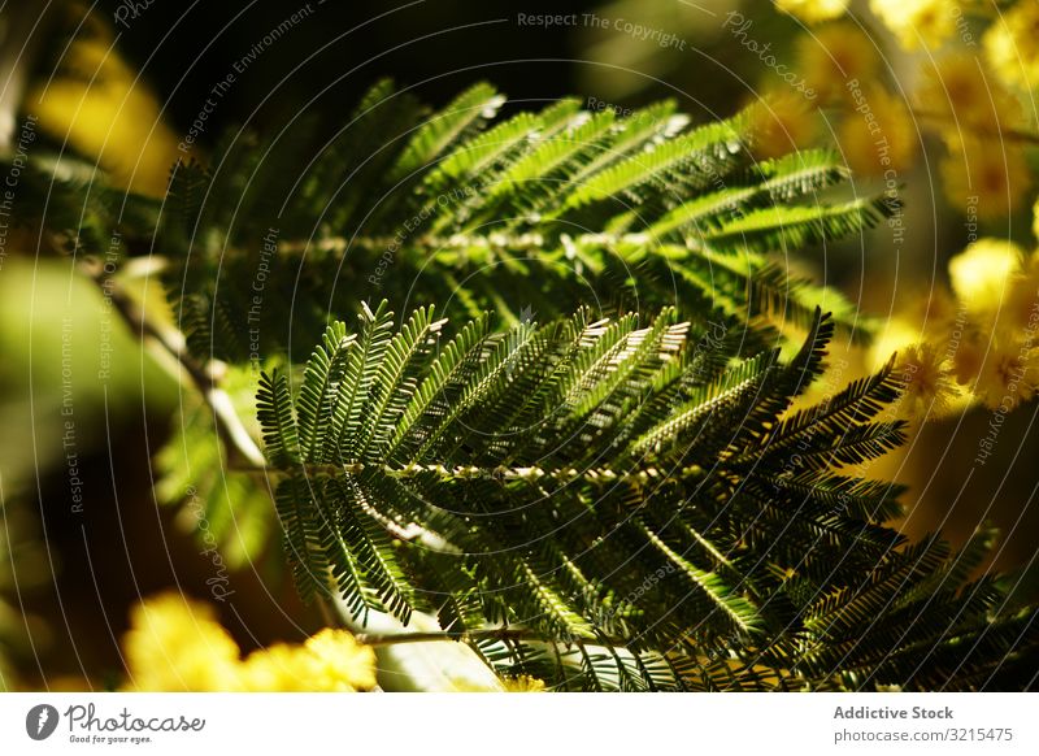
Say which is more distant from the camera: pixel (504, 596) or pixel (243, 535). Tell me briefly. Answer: Pixel (243, 535) is the more distant one.
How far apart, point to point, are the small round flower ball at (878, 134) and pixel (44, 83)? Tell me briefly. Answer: Somewhere around 8.5 centimeters.
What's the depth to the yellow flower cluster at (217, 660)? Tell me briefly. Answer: Its depth is about 11.5 centimeters.
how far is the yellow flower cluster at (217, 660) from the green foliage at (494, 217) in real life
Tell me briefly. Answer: 5.1 centimeters or so.
